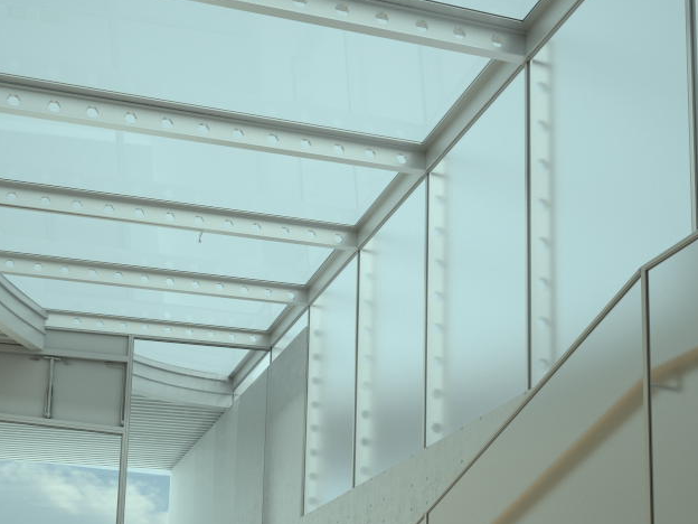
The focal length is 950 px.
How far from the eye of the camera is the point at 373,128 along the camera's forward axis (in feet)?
29.5

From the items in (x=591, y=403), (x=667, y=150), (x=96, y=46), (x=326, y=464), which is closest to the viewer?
(x=591, y=403)

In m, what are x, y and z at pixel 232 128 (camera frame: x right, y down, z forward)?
(-0.99, -1.06, 8.71)

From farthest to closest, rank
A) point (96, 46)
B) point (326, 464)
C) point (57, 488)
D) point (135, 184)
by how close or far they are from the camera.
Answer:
1. point (57, 488)
2. point (326, 464)
3. point (135, 184)
4. point (96, 46)

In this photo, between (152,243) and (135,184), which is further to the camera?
(152,243)

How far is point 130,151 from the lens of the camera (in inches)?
361

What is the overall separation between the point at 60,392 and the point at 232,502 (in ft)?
8.68

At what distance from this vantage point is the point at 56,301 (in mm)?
12438

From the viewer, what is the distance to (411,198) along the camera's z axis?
31.3 ft

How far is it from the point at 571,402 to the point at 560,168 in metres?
3.88

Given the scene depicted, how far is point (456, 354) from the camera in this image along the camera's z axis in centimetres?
792

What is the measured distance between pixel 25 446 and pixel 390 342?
5.40 m

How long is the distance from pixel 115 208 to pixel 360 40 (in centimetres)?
329

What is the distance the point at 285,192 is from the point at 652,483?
7449mm

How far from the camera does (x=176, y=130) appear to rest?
27.9 feet

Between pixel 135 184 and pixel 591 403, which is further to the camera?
pixel 135 184

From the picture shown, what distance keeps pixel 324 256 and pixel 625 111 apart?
5470mm

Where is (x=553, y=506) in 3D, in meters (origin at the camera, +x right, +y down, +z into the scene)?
(0.72, 0.82, 3.25)

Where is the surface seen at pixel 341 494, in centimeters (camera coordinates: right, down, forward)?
(-7, 238, 989)

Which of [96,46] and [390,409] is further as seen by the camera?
[390,409]

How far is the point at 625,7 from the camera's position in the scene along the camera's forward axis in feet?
21.8

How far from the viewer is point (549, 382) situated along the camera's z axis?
3.46 m

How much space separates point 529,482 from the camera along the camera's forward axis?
343 cm
